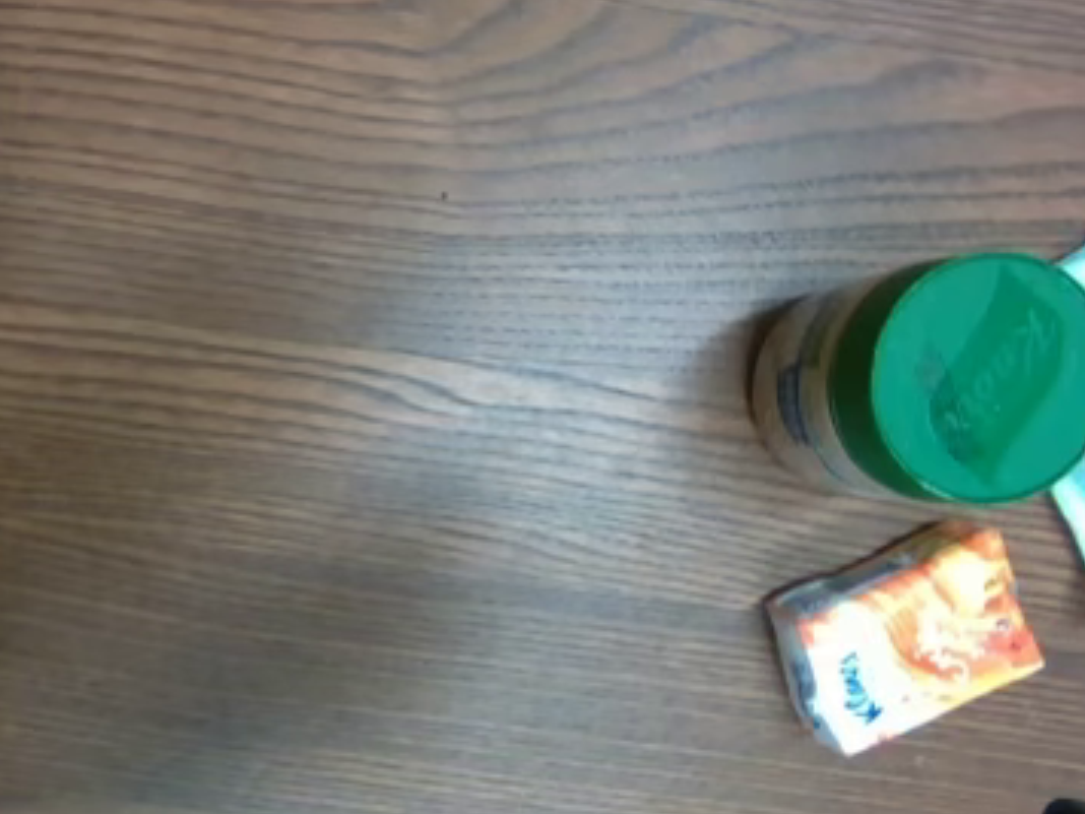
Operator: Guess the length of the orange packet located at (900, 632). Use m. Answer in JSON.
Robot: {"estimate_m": 0.077}
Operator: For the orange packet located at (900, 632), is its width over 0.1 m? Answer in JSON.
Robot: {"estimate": false}
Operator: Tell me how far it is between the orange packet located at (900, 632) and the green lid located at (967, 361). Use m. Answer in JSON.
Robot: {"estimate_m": 0.110}
